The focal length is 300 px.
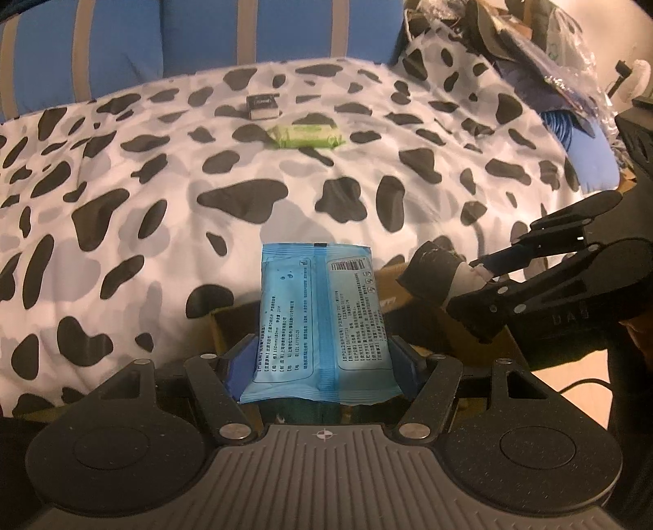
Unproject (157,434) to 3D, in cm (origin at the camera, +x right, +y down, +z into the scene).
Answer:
(-3.8, 3.7, 5.4)

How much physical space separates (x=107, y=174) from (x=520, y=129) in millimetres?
754

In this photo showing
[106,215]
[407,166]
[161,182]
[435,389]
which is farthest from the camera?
[407,166]

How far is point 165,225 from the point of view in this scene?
300mm

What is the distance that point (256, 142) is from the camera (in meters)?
0.42

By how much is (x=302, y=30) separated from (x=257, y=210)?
0.53 meters

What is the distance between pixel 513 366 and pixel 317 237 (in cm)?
27.0

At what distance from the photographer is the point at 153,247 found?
0.28m

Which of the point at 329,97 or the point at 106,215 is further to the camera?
the point at 329,97

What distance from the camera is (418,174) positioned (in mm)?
404

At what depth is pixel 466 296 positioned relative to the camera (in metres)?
0.19

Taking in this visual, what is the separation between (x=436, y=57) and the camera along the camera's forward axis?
0.58 meters

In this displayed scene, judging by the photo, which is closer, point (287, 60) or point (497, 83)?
point (497, 83)

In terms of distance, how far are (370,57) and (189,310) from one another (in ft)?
2.42

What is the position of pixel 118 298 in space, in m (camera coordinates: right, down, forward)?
(-0.209, 0.026, 0.257)

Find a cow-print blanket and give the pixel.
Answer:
[163, 183]

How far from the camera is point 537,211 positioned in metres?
0.44

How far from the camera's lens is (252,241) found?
12.48 inches
